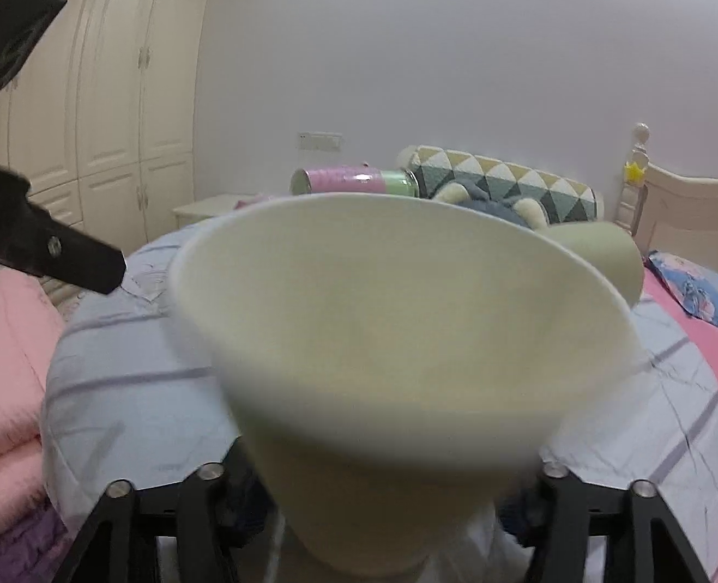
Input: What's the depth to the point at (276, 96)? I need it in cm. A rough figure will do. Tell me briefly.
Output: The point at (276, 96) lies at roughly 139 cm from the camera.
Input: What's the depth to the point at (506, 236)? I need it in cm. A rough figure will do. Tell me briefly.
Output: The point at (506, 236) lies at roughly 8 cm from the camera.
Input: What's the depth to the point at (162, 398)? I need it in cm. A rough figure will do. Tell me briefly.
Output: The point at (162, 398) lies at roughly 13 cm from the camera.
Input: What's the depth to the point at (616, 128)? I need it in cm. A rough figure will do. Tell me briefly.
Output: The point at (616, 128) lies at roughly 82 cm from the camera.
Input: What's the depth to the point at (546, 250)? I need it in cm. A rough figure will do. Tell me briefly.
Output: The point at (546, 250) lies at roughly 7 cm from the camera.
